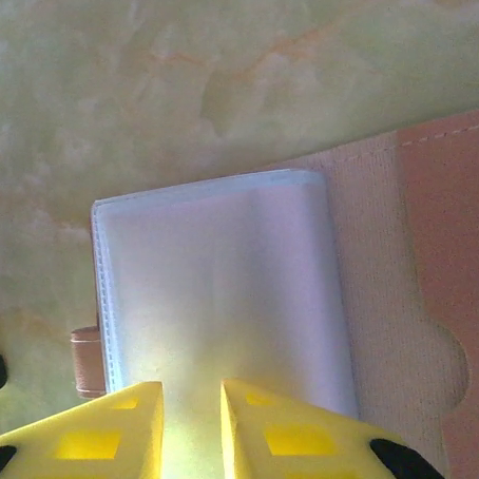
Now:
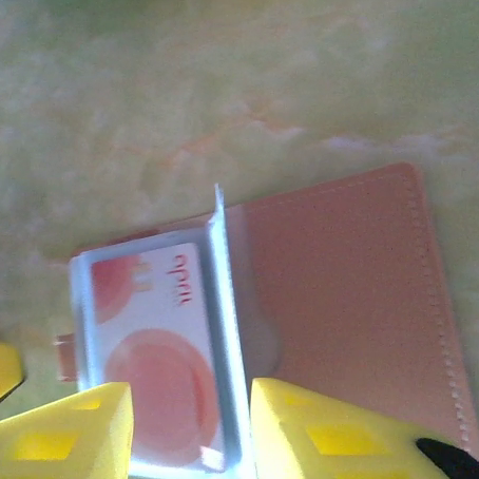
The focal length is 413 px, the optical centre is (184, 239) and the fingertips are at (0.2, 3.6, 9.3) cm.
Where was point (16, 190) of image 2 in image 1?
[13, 128]
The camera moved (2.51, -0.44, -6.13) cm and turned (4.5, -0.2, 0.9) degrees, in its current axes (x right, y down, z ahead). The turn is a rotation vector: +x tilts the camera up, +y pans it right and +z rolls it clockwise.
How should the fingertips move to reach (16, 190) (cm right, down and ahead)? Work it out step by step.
Same point in image 1: (13, 128)
Lens distortion: small
With the camera's turn undone = (13, 128) rotated by (-4.5, 0.2, -0.9) degrees = (16, 165)
Parallax in y = 165 - 190 = -25 px
Pixels from centre = 165 - 239 = -74 px
Depth = (focal length * move down - pixels from centre * move ahead) / parallax = (413 * (-0.44) - (-74) * (-6.13)) / (-25) = (-181.72 - 453.62) / (-25) = -635.34 / (-25) = 25.4 cm
Right of the camera = (x - centre x) * depth / focal length = (16 - 184) * 25.4 / 413 = -10.3 cm
Down from the camera = (y - centre y) * depth / focal length = (190 - 239) * 25.4 / 413 = -3.0 cm
From the fingertips = (right, down, depth) - fingertips = (-10.3, -3.0, 25.4) - (0.2, 3.6, 9.3) = (-10.5, -6.6, 16.1) cm
Is that point where the fingertips would close? no
